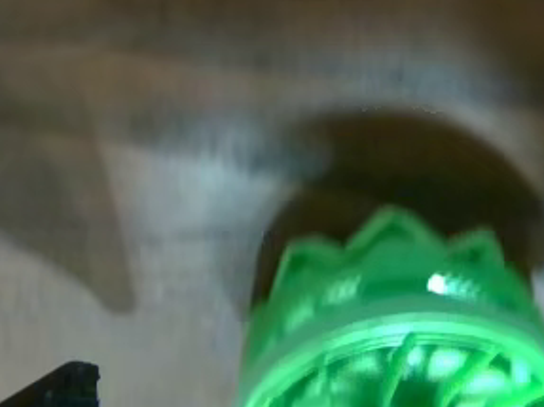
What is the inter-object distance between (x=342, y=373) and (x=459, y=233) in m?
0.03

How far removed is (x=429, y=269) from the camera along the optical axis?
0.08 m

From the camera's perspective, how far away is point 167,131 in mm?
91

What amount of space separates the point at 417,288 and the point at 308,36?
0.121ft

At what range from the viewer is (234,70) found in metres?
0.09

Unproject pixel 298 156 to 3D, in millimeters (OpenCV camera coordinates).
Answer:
(4, -7, 92)

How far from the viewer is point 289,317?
8.8 centimetres

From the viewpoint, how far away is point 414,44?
8.1 centimetres

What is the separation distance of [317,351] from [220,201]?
0.095 feet

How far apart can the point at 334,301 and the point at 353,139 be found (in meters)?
0.02

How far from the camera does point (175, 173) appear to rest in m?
0.10

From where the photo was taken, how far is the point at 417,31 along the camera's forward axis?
0.263ft

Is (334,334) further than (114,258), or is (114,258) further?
(114,258)

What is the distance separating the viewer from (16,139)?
9.3 centimetres

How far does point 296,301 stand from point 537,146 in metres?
0.04

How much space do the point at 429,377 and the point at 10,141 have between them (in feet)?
0.23

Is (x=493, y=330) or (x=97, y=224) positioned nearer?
(x=493, y=330)

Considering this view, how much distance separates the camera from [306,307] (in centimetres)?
8.6

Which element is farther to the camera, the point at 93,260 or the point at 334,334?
the point at 93,260

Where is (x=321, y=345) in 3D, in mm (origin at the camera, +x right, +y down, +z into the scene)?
(7, 19, 81)

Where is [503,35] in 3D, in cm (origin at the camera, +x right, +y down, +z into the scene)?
(3.1, -2.3, 8.0)
